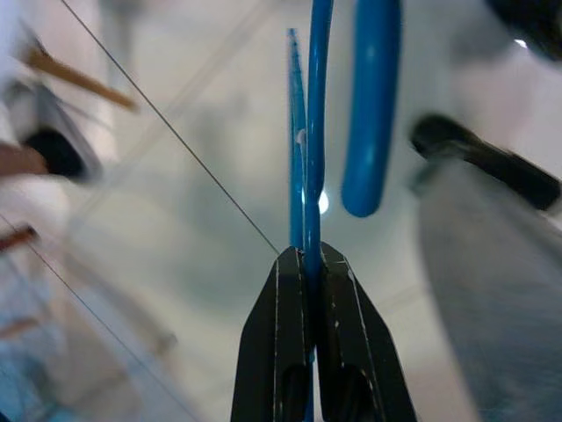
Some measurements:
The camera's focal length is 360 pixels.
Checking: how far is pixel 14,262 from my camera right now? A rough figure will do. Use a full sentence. Pixel 14,262 has a depth from the camera of 940 mm.
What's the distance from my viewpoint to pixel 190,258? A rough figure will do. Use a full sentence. The distance from the camera to pixel 190,258 is 784 mm.
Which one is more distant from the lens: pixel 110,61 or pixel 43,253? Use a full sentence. Depth comparison of pixel 110,61 and pixel 43,253: the farther is pixel 43,253.
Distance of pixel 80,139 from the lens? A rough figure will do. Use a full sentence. Relative to the camera, pixel 80,139 sits at a depth of 762 mm.
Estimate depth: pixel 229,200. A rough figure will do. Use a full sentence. Seen from the camera, pixel 229,200 lies at a depth of 717 mm.
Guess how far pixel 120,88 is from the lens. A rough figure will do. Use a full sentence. Along the camera's viewing axis, pixel 120,88 is 680 mm out.
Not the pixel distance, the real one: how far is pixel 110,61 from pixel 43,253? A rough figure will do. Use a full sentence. A string stretched from pixel 110,61 to pixel 43,253 would measure 530 mm.
